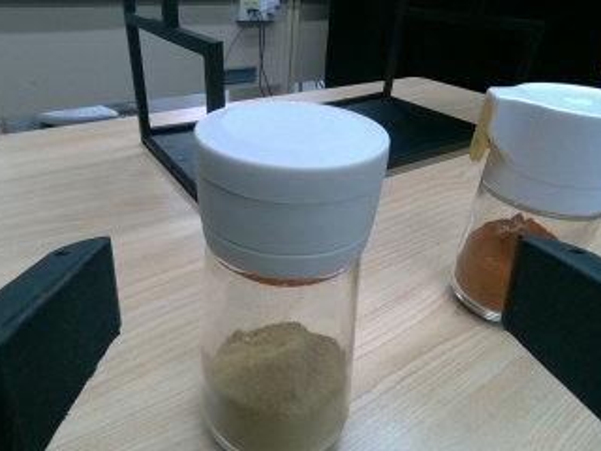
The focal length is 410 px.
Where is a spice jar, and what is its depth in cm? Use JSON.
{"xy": [292, 155], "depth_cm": 12.2}
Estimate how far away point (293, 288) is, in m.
0.142
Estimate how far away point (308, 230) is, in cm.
12.7
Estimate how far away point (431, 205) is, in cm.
40.7
